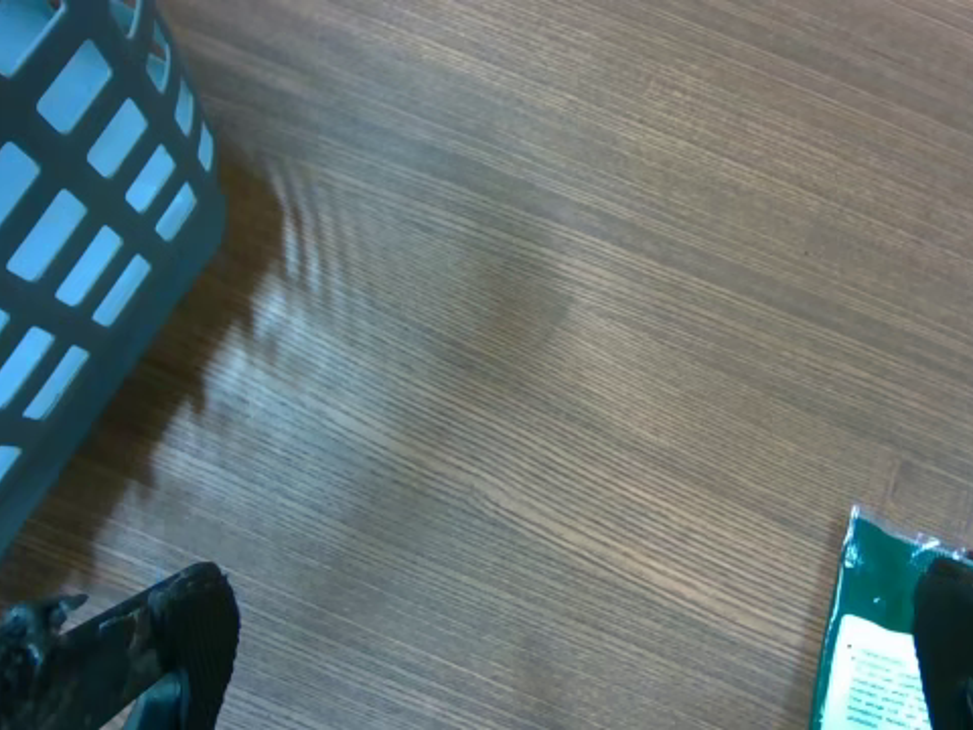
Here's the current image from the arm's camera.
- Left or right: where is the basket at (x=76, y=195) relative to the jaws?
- left
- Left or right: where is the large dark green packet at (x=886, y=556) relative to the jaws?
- right
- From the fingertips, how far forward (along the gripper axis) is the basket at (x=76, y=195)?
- 118 mm
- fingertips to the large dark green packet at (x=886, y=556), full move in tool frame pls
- 130 mm right, then 120 mm down, then 141 mm forward
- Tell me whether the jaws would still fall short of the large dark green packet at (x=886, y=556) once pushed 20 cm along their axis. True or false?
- false
